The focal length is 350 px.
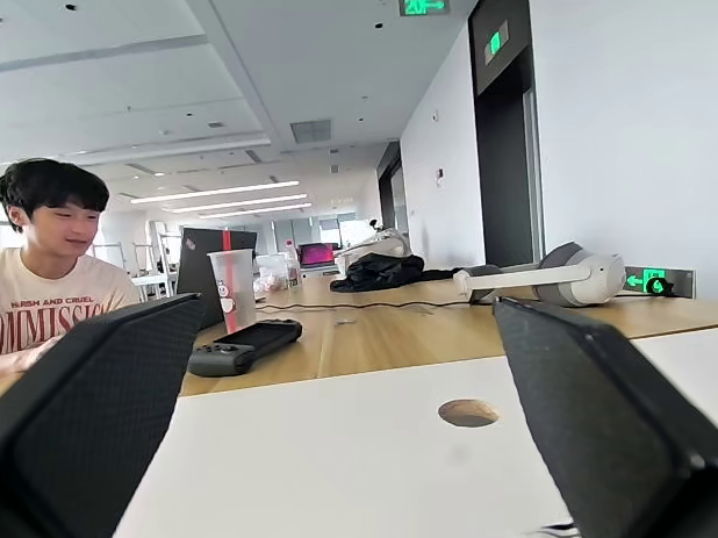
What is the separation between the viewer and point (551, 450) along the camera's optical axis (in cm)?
6.9

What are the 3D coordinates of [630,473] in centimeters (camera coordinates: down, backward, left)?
(2.9, -4.9, -3.9)

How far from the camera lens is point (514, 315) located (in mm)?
83

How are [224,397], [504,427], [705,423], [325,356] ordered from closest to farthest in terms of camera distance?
1. [705,423]
2. [504,427]
3. [224,397]
4. [325,356]

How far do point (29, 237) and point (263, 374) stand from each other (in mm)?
746

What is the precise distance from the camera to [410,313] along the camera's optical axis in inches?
28.73

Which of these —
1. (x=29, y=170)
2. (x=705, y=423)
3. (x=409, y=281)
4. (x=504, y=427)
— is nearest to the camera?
(x=705, y=423)

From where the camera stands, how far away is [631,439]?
0.161ft

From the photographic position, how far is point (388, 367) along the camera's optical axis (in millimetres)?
431

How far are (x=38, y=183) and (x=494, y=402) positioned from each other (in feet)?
3.258

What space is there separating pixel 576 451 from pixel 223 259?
2.256 feet

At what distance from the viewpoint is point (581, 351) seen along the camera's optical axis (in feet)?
0.196

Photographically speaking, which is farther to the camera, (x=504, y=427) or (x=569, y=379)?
(x=504, y=427)

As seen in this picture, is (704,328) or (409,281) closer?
(704,328)

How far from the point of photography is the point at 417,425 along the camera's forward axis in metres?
0.290

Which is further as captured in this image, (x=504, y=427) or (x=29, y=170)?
(x=29, y=170)

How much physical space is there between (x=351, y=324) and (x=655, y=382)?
0.660 metres

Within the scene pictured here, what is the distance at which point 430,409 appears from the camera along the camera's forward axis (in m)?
0.314

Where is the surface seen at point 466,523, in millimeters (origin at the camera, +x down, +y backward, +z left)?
(139, -186, -59)

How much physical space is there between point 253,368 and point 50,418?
0.478 meters

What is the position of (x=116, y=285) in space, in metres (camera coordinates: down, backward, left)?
(0.045, -0.954, 0.659)

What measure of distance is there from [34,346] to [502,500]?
105.1 centimetres

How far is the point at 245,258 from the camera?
0.707 metres
